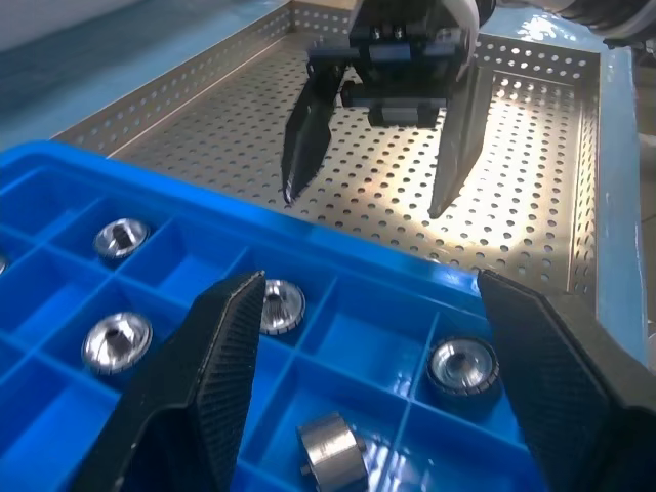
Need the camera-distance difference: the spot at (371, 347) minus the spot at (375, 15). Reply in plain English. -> It's 4 cm farther away.
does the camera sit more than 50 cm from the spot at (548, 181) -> No.
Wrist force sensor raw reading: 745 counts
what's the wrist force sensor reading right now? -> The wrist force sensor reads 745 counts.
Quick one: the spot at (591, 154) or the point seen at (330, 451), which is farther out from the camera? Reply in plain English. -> It's the spot at (591, 154).
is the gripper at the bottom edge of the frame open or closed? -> It's open, with a wide gap between its fingers.
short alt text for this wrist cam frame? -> Gripper over a compartment tray of metal parts
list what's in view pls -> Blue divided tray, round metal parts, perforated metal tray, black gripper fingers, second gripper
